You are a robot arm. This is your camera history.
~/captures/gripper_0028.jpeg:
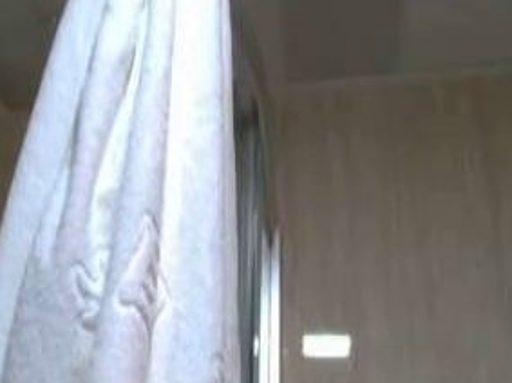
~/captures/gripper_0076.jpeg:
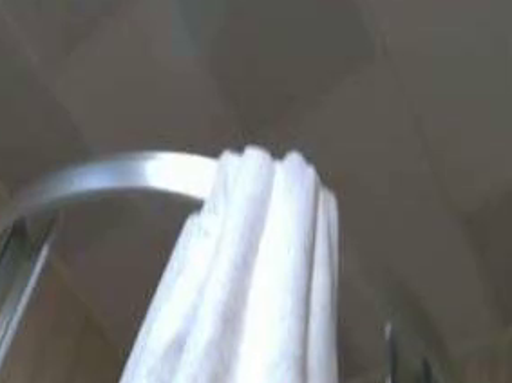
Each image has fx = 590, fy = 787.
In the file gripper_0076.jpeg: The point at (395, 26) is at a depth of 108.9 cm.
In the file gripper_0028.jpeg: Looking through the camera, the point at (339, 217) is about 149.9 cm away.
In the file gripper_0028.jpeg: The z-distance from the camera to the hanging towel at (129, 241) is 54.2 cm.
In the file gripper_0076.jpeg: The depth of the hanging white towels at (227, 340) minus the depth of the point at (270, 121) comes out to -63.9 cm.
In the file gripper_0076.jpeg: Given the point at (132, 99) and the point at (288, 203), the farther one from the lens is the point at (132, 99).
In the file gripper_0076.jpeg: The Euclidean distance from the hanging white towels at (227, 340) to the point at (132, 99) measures 73.1 cm.
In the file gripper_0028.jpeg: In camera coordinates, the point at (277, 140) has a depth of 161.7 cm.
